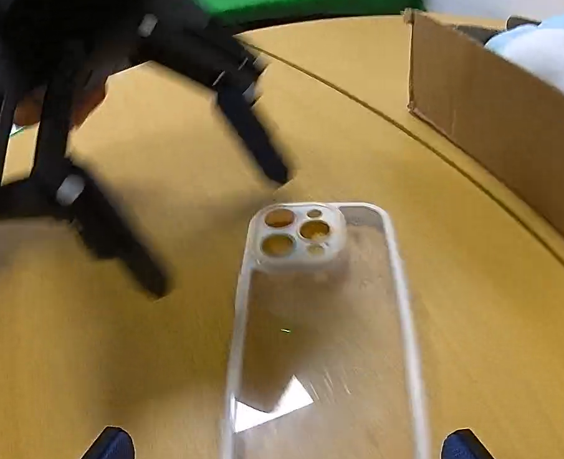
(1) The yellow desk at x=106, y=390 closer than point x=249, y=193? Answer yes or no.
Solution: Yes.
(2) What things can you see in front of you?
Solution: Phone case, cardboard box, table, black robotic fingers
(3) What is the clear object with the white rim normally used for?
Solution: Protecting a phone
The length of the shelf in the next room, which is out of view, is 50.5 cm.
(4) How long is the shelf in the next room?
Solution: The shelf in the next room is 50.5 cm long.
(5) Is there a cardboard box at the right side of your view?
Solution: Yes, there is.
